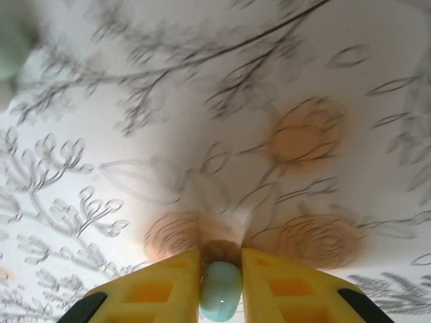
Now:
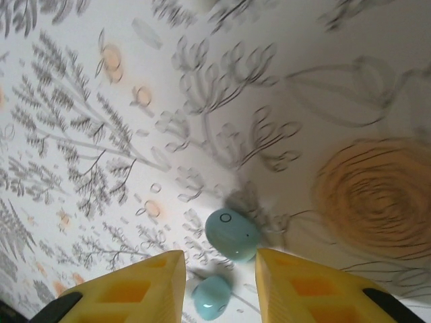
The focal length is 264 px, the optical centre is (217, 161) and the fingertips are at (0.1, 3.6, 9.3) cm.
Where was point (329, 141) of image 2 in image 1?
[148, 214]
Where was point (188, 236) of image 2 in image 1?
[46, 291]
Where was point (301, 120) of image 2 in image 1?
[122, 198]
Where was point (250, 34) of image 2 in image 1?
[57, 129]
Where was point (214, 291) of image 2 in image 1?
out of view
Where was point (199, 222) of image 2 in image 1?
[54, 279]
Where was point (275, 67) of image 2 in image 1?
[88, 157]
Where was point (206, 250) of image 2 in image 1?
[68, 300]
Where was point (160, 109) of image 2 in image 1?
out of view
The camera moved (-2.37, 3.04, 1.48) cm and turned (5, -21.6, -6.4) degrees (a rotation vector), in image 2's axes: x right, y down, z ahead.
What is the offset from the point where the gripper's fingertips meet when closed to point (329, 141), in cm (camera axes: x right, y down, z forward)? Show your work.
Same point in image 1: (148, 214)
Lens distortion: small
Without the rotation = (148, 214) rotated by (-5, 21.6, 6.4) degrees = (242, 234)
Disparity in y = 234 - 141 = 93 px
Pixels from centre = 234 - 161 = 73 px
Depth = (focal length × move down - pixels from centre × move ahead) / disparity = (264 × 3.04 - 73 × 1.48) / 93 = (802.56 - 108.04) / 93 = 694.52 / 93 = 7.5 cm
Right of the camera = (x - centre x) × depth / focal length = (329 - 217) × 7.5 / 264 = 3.2 cm
Down from the camera = (y - centre y) × depth / focal length = (141 - 161) × 7.5 / 264 = -0.6 cm
From the fingertips = (right, down, depth) - fingertips = (3.2, -0.6, 7.5) - (0.1, 3.6, 9.3) = (3.1, -4.2, -1.8) cm
Between the fingers? no
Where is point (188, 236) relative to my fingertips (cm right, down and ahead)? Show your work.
Same point in image 1: (46, 291)
Lens distortion: small
Without the rotation = (46, 291) rotated by (-5, 21.6, 6.4) degrees = (148, 285)
Disparity in y = 285 - 236 = 49 px
Pixels from centre = 285 - 161 = 124 px
Depth = (focal length × move down - pixels from centre × move ahead) / disparity = (264 × 3.04 - 124 × 1.48) / 49 = (802.56 - 183.52) / 49 = 619.04 / 49 = 12.6 cm
Right of the camera = (x - centre x) × depth / focal length = (188 - 217) × 12.6 / 264 = -1.4 cm
Down from the camera = (y - centre y) × depth / focal length = (236 - 161) × 12.6 / 264 = 3.6 cm
From the fingertips = (right, down, depth) - fingertips = (-1.4, 3.6, 12.6) - (0.1, 3.6, 9.3) = (-1.5, 0.0, 3.3) cm
Between the fingers? no
